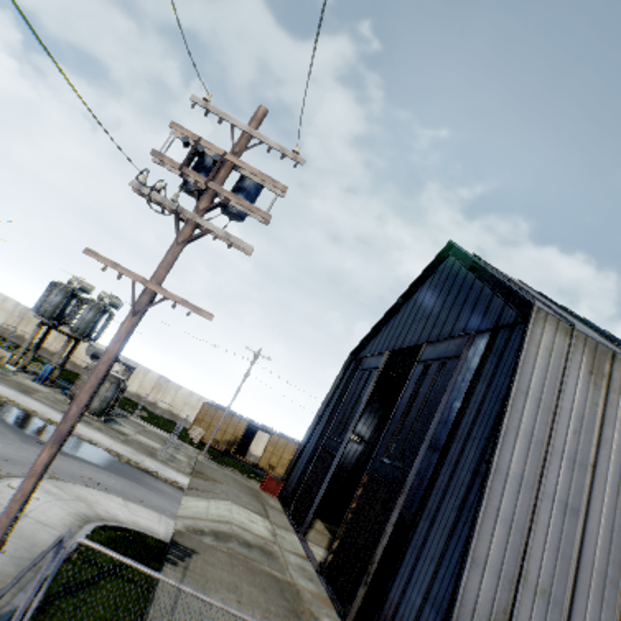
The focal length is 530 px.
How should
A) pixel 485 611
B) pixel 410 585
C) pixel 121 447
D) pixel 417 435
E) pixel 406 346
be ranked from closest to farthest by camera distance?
pixel 485 611 → pixel 410 585 → pixel 417 435 → pixel 406 346 → pixel 121 447

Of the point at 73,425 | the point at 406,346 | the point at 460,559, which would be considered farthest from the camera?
the point at 406,346

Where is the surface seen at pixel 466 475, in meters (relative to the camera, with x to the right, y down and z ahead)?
(4.48, 4.65, 14.83)

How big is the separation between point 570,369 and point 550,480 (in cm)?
328

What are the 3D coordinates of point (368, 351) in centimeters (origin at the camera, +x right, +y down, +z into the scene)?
(390, 267, 3438)

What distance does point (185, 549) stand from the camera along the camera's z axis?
53.1ft

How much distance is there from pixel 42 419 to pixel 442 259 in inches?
878

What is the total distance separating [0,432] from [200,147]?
17.4m

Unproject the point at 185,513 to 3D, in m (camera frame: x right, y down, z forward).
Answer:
(-5.22, 8.59, 22.96)

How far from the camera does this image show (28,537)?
515 inches

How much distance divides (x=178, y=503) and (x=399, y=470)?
36.2 feet

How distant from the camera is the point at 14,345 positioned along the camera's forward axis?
2093 inches

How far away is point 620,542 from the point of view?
13.4m

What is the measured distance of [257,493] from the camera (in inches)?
1334

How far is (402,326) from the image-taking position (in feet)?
96.5

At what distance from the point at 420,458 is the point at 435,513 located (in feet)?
9.14

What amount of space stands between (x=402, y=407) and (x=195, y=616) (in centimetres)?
1232

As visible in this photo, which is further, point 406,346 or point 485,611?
point 406,346

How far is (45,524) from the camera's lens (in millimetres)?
14295

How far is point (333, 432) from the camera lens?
3137 cm

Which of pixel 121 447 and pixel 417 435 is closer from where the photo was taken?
pixel 417 435

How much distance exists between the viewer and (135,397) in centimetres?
5593

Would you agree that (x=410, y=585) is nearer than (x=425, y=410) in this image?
Yes
